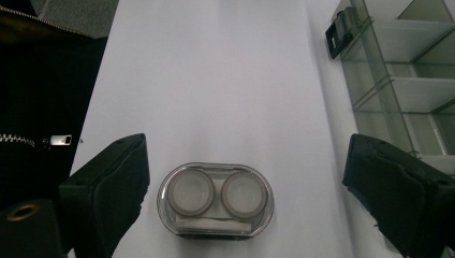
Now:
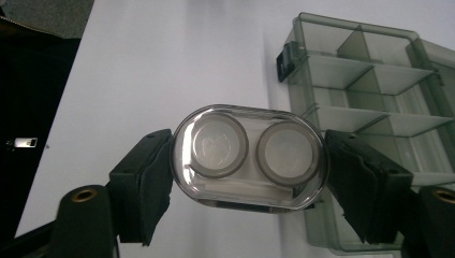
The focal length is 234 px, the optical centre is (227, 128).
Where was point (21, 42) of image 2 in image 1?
[55, 43]
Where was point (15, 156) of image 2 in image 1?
[52, 153]
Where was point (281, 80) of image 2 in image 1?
[334, 56]
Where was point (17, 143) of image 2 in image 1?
[53, 141]
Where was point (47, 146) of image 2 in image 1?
[81, 141]
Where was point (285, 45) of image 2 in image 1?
[338, 14]
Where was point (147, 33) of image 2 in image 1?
[179, 17]
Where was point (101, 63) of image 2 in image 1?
[132, 51]
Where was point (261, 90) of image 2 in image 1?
[310, 70]
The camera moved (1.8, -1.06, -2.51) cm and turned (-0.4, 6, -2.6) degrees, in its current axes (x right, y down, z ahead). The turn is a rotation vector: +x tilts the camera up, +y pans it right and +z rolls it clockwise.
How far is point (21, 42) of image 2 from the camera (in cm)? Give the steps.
Match in image 1: (55, 43)
Lens distortion: small
With the camera's turn undone = (55, 43) rotated by (0.4, -6, 2.6) degrees = (18, 24)
Shift in y = 24 - 42 = -18 px
Pixels from centre = 24 - 128 = -104 px
Depth = (focal length · move down - pixels from centre · move ahead) / shift = (234 · (-1.06) - (-104) · (-2.51)) / (-18) = (-248.04 - 261.04) / (-18) = -509.08 / (-18) = 28.3 cm
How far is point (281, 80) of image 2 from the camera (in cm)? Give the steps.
Match in image 1: (334, 56)
Lens distortion: small
With the camera's turn undone = (334, 56) rotated by (0.4, -6, 2.6) degrees = (309, 61)
Shift in x = 309 - 281 = 28 px
Pixels from centre = 309 - 227 = 82 px
Depth = (focal length · move right - pixels from centre · move ahead) / shift = (234 · 1.8 - 82 · (-2.51)) / 28 = (421.2 - (-205.82)) / 28 = 627.02 / 28 = 22.4 cm
